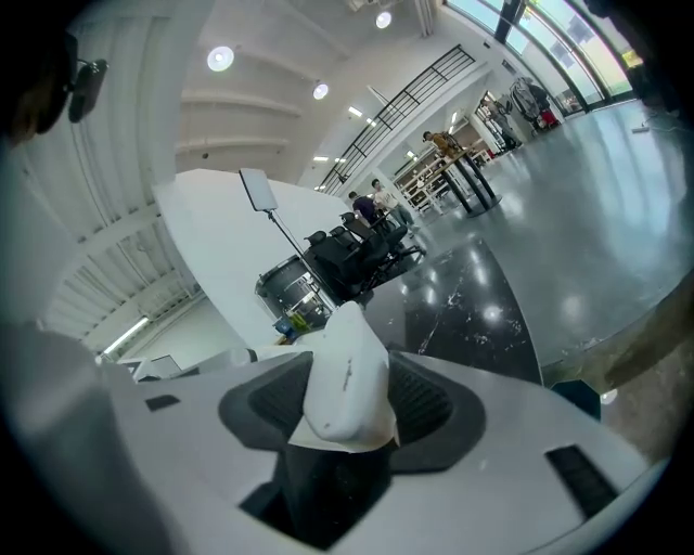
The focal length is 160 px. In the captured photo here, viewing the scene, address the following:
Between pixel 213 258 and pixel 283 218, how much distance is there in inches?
70.48

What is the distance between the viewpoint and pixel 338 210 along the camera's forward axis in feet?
13.795

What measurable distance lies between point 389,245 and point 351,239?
1.157 m

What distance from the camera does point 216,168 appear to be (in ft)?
13.639

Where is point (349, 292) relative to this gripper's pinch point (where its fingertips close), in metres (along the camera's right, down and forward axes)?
(0.032, 0.213, 2.133)

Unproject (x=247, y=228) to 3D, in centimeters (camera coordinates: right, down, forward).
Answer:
(-140.8, -63.0, 204.9)

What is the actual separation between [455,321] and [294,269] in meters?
1.701

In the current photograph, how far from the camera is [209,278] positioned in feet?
3.672

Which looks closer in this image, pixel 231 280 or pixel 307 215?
pixel 231 280

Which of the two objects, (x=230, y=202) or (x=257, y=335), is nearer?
(x=257, y=335)

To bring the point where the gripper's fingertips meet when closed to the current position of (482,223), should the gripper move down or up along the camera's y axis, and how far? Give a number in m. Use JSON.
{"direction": "up", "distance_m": 0.606}

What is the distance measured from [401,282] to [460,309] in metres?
0.221

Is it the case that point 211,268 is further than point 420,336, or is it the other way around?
point 211,268

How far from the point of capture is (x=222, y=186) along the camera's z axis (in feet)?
7.468

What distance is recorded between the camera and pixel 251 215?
2229mm

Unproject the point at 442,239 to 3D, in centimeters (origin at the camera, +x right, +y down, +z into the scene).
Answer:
(129.0, -46.1, 201.5)

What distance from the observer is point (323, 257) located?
1.874 m

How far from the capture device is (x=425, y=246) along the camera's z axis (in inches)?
89.43

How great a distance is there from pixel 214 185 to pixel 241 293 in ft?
7.976

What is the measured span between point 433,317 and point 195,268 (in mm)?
1585

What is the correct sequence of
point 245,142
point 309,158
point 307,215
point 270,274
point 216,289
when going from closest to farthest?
point 216,289 → point 270,274 → point 307,215 → point 245,142 → point 309,158

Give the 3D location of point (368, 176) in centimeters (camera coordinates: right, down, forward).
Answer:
(74.7, -358.2, 550.4)

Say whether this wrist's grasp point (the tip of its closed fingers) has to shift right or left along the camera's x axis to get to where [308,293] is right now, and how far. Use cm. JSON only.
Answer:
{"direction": "left", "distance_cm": 13.4}

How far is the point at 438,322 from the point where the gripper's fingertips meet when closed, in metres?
0.158

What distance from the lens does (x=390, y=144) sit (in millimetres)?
4528

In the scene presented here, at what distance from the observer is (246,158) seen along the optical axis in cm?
486.3

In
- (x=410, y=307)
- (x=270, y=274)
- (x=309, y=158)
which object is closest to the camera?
(x=410, y=307)
